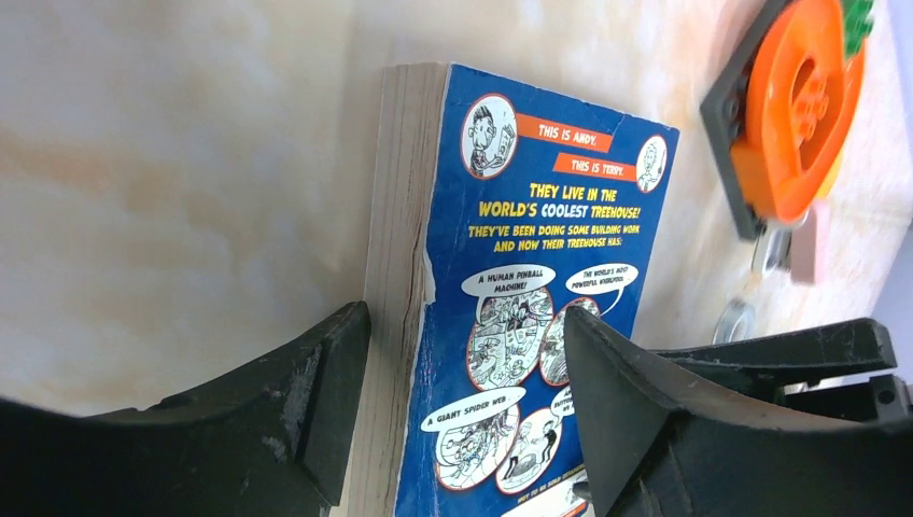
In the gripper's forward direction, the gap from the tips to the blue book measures 1.1 in.
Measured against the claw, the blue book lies right.
